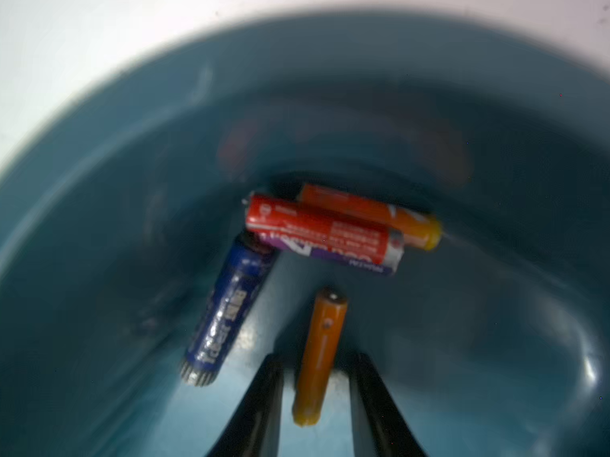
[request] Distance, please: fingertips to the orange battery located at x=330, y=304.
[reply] Measured from the fingertips, the orange battery located at x=330, y=304 is 1.1 inches away.
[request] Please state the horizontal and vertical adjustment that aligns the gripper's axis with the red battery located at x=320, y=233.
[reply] For the TCP to aim directly at the red battery located at x=320, y=233, the required in-plane correction is 0.1 inches right and 2.0 inches up.
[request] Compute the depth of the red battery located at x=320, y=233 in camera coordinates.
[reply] Measured from the camera, the red battery located at x=320, y=233 is 2.9 inches away.
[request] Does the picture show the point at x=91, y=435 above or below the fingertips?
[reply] In the picture, the point at x=91, y=435 is below the fingertips.
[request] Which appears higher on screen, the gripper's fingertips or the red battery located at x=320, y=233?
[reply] The red battery located at x=320, y=233 is higher in the photo.
